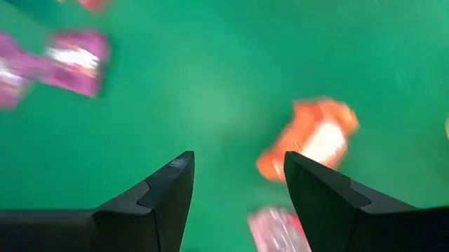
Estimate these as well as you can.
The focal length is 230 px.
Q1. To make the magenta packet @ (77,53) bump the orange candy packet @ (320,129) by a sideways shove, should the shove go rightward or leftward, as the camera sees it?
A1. rightward

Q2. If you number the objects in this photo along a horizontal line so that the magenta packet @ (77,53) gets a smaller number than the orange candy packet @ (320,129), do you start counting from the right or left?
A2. left

